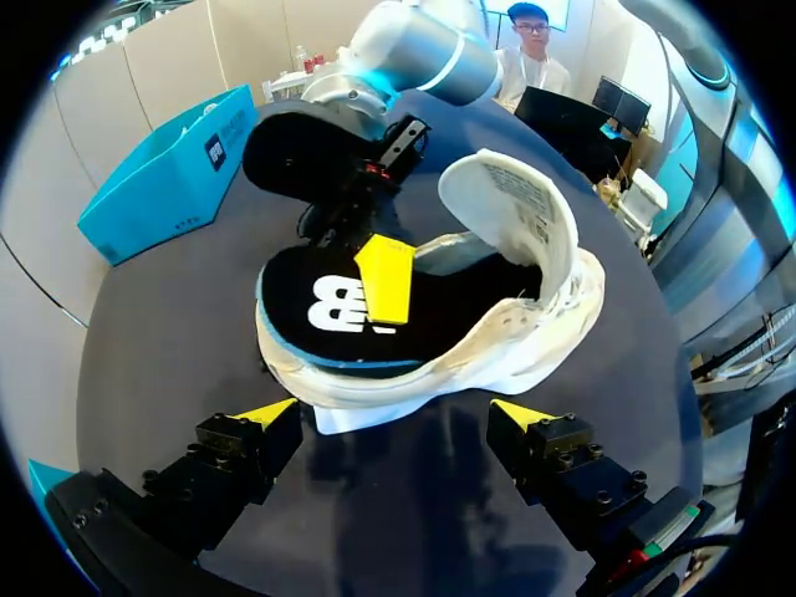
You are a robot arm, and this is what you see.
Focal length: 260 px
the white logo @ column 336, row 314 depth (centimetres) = 11
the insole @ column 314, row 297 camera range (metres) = 0.11
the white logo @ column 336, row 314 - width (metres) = 0.02
